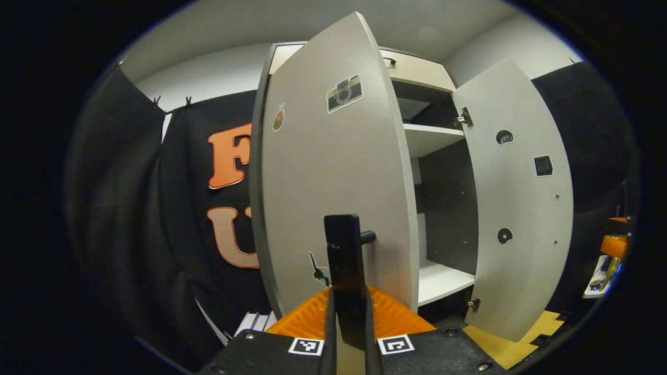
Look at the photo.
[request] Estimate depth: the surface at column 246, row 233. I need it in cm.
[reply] 75.0
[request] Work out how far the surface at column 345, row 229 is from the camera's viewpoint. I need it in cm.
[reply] 10.6
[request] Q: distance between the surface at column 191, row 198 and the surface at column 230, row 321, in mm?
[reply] 784
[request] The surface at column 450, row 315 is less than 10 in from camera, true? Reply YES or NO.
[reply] NO
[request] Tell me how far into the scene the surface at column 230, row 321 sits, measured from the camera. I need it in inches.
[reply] 27.6
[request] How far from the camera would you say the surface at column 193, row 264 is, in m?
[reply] 0.661
